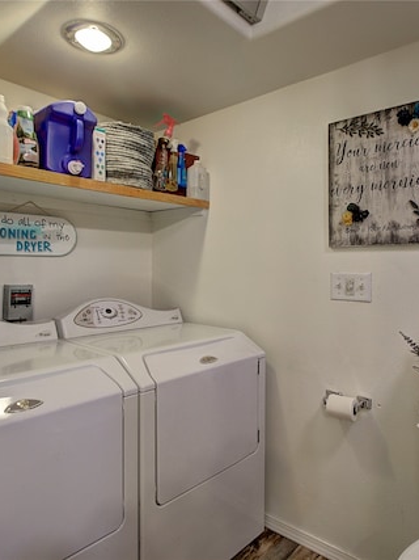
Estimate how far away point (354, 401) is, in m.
1.563
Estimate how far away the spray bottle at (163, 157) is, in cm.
188.1
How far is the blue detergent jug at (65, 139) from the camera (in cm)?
147.8
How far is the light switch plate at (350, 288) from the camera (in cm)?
159.5
